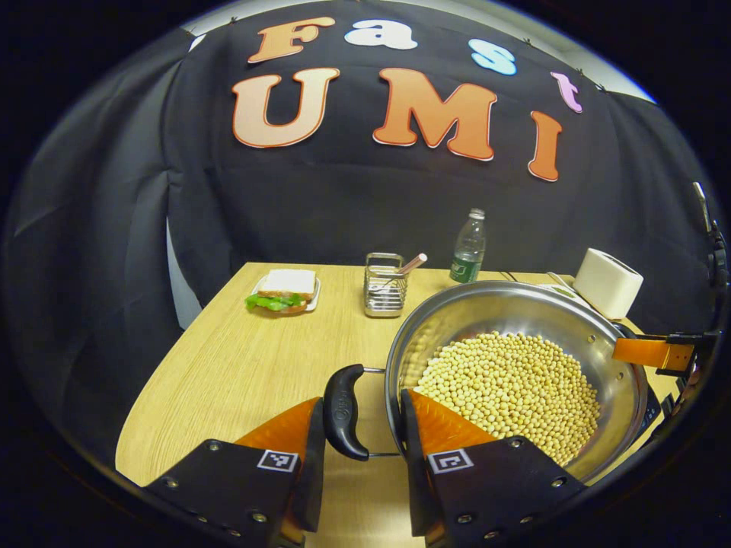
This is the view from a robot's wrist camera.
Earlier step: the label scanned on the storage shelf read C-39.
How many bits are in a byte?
Eight

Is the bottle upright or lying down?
Upright

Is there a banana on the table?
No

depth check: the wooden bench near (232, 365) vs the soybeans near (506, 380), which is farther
It's the wooden bench.

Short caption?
Gripper by a pot on a table

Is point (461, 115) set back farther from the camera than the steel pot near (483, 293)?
yes

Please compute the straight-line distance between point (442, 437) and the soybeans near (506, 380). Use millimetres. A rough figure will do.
163 millimeters or so.

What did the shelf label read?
C-39

